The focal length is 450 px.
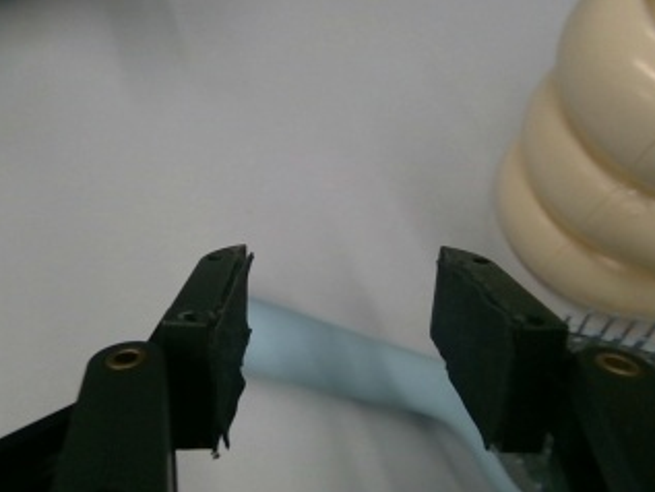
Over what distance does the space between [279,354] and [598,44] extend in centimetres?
13.8

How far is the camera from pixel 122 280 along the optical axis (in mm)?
201

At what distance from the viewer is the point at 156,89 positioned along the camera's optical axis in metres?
0.263

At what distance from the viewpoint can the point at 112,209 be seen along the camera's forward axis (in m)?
0.220

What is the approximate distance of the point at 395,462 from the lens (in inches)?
6.35

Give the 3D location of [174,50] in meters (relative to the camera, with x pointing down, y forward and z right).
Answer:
(-0.125, 0.280, -0.098)

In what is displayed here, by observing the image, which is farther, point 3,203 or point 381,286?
point 3,203

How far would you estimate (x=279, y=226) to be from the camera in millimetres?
212

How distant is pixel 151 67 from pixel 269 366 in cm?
21.0

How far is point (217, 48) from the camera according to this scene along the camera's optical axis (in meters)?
0.280

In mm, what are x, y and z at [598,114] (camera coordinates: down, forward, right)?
(-37, 129, 75)

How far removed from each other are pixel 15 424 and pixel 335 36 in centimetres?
26.4

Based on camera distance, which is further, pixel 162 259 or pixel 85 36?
pixel 85 36

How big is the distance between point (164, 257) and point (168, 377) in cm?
14.8

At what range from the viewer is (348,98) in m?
0.252

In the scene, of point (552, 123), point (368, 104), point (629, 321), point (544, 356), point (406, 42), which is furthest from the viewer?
point (406, 42)

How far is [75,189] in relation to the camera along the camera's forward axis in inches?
8.97
